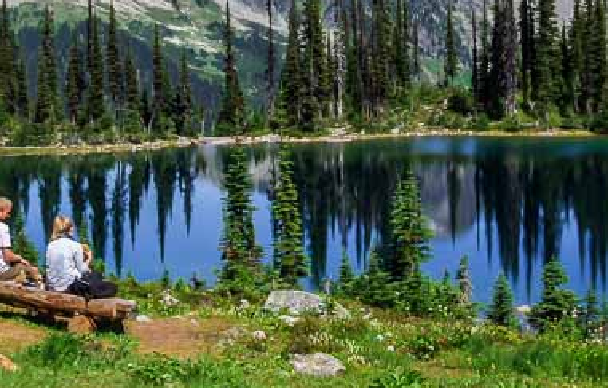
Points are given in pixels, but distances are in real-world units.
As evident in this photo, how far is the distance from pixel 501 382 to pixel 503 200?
167 feet

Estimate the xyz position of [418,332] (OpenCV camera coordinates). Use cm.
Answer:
(256, 305, 1929)

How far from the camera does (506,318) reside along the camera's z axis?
2959 centimetres

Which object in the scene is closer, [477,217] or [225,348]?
[225,348]

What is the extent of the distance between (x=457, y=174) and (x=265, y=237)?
30.6 m

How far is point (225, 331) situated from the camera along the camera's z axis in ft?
58.9

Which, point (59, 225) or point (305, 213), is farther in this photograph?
point (305, 213)

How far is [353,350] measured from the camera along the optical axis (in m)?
16.2

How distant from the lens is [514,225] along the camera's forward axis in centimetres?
5407

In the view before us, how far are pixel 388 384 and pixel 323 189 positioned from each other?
59584mm

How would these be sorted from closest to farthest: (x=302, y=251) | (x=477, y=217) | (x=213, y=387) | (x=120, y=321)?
(x=213, y=387)
(x=120, y=321)
(x=302, y=251)
(x=477, y=217)

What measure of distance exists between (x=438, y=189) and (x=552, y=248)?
25.8 meters

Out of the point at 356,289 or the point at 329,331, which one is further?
the point at 356,289

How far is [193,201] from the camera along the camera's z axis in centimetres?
7082

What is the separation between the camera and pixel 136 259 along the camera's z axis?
49577mm

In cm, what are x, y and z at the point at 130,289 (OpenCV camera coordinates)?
(-501, 273, 2564)

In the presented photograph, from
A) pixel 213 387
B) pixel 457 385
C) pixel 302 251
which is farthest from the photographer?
pixel 302 251

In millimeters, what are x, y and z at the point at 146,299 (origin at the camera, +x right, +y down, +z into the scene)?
(-4083, 2700, 23008)

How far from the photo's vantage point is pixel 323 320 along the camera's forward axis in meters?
19.8

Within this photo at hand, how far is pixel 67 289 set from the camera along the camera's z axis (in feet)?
55.1

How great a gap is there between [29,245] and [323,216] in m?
25.0

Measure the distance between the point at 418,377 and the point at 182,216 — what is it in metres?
52.4

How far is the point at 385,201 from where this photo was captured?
6366 cm
